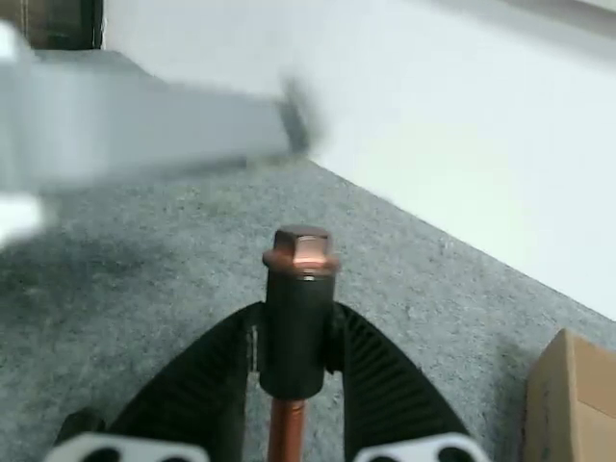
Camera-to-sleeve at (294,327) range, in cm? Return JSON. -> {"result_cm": 11.5}
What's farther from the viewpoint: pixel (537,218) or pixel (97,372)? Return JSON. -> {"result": "pixel (537,218)"}
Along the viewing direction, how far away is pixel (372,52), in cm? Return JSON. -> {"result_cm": 46.3}
